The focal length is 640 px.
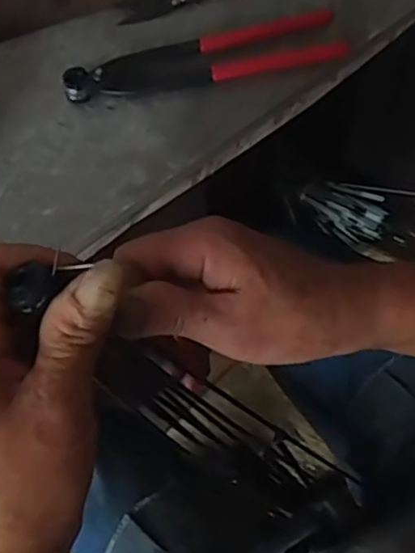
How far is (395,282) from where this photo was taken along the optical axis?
29.5cm

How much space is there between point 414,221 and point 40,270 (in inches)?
46.54

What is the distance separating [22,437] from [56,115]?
0.28m

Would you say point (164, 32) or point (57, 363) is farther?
point (164, 32)

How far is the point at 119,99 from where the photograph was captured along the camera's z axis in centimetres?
44.1

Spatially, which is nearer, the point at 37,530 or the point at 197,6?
the point at 37,530

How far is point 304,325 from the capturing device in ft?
0.90

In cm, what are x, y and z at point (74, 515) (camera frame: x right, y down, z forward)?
(-4.7, 8.4, 22.3)

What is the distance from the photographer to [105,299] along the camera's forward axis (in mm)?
234

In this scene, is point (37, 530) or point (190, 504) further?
point (190, 504)

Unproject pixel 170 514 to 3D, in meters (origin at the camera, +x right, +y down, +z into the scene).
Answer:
(-0.029, 0.183, 0.490)

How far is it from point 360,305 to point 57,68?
0.29 metres

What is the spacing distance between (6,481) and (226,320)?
0.11 meters

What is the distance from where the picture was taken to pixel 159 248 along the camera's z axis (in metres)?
0.28

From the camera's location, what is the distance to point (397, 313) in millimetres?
289

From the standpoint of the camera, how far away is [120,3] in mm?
485

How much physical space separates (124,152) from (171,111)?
45 mm

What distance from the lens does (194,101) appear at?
0.44 m

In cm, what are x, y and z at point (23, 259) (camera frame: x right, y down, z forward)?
(-7.0, -0.6, 24.3)

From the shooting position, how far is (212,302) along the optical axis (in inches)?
10.75

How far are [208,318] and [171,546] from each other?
27.4 cm
